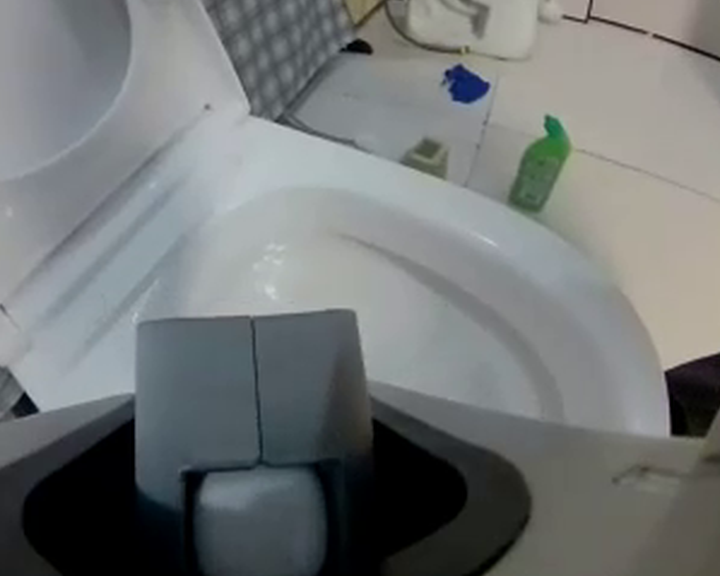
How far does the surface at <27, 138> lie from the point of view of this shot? Close to 20.0 cm.
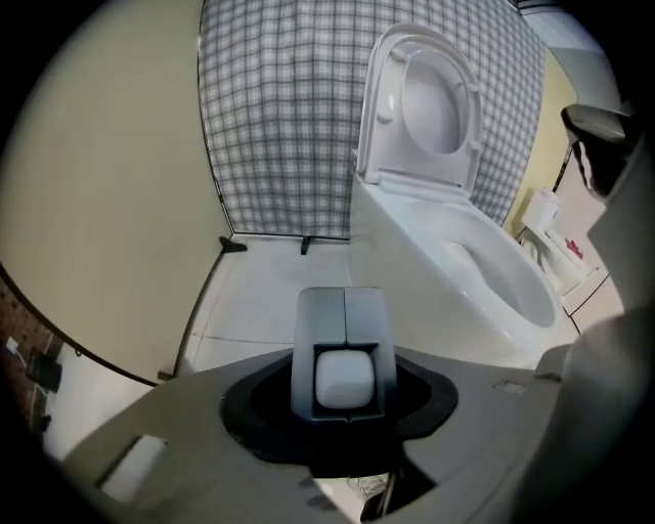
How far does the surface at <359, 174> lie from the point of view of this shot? Close to 36.8 cm.
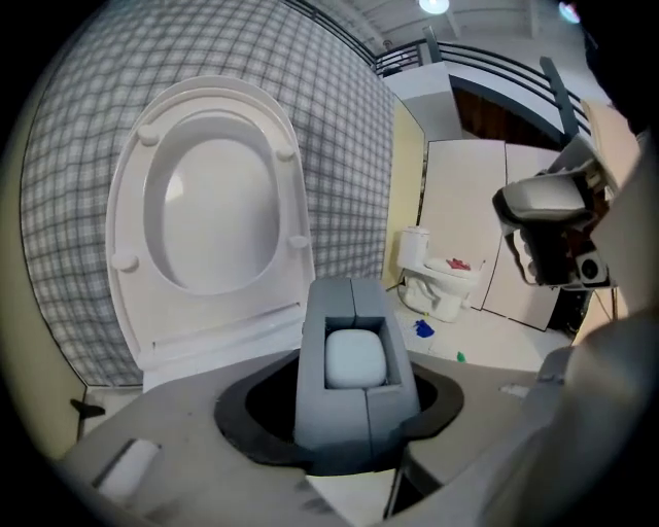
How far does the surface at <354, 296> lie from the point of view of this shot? Close to 9.7 cm.
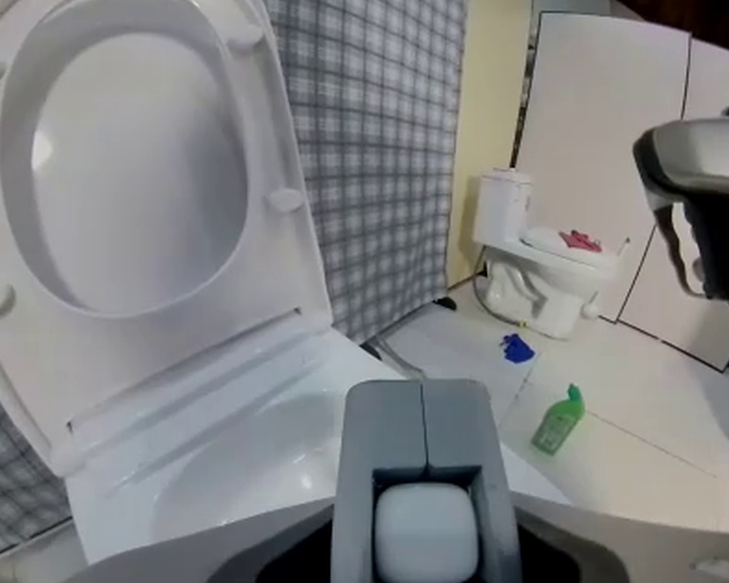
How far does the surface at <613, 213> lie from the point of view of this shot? Close to 116.8 cm.
